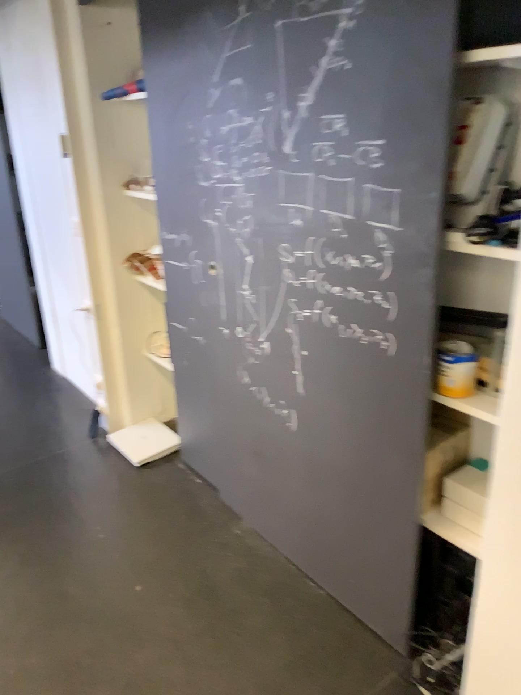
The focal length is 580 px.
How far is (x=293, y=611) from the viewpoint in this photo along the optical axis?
1934 mm

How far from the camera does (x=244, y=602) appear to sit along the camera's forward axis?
1.97 metres

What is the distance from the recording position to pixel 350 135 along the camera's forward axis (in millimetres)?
1420

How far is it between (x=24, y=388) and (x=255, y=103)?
264 cm

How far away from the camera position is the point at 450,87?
121cm

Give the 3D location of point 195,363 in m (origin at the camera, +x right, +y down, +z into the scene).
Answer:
(-0.27, 0.10, 2.44)

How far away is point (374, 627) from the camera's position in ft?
5.93

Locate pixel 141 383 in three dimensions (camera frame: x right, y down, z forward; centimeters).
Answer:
(-63, 23, 306)

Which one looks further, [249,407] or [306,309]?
[249,407]

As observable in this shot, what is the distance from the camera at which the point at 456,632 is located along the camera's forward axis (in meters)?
1.76

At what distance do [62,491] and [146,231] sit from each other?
4.19 ft

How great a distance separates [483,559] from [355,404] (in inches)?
20.0

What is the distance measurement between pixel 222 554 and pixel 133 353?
3.94 feet

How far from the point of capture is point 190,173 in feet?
6.91

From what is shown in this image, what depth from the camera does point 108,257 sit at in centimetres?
277

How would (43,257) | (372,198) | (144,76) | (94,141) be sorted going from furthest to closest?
(43,257)
(94,141)
(144,76)
(372,198)

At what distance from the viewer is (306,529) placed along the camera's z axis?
202 centimetres

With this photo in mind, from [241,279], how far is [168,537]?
1089 mm

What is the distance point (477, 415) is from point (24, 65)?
294 centimetres

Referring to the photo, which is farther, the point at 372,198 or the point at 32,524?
the point at 32,524

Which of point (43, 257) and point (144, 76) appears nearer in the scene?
point (144, 76)

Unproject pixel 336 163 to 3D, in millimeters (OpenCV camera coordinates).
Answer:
(198, -455, 1479)

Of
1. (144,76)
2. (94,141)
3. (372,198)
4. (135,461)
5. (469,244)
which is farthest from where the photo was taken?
(135,461)
